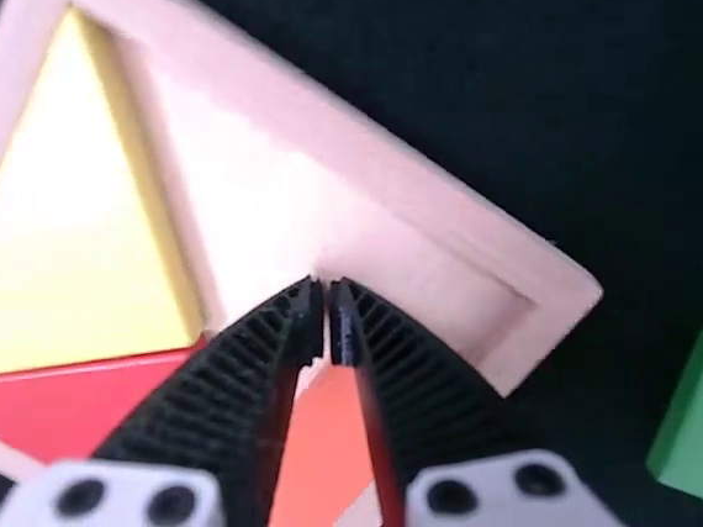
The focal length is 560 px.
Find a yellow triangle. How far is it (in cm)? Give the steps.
Location: (73, 232)
Endpoints: (46, 56), (90, 360)
Size in pixels = sqrt((90 - 46)^2 + (360 - 56)^2) = 307 px
True size ≈ 6.8 cm
Depth = focal length * true size / size in pixels = 560 * 6.8 / 307 = 12.4 cm
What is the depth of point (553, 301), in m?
0.120
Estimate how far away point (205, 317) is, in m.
0.135
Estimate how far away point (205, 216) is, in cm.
12.6
